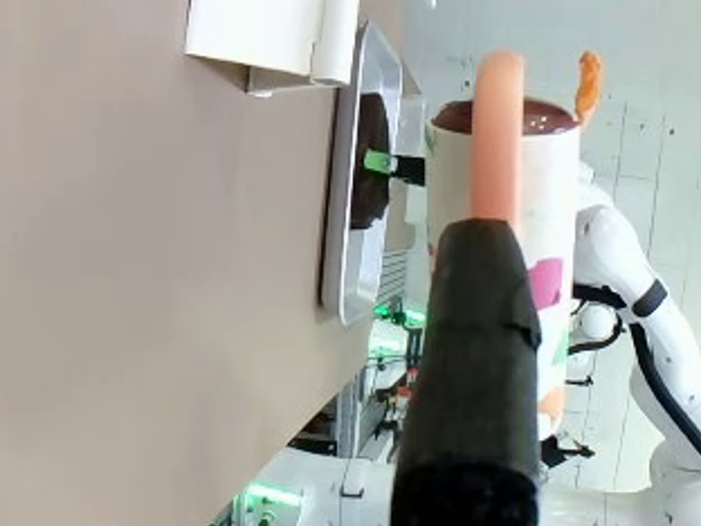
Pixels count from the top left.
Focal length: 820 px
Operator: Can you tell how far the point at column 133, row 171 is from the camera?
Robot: 0.431 meters
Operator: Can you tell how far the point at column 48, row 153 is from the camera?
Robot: 0.343 meters
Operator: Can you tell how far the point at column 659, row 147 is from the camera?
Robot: 3.803 meters
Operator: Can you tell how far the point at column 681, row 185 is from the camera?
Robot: 3.774 meters
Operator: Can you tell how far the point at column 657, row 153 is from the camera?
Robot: 3.807 meters
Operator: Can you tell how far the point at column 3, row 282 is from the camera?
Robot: 0.317 meters
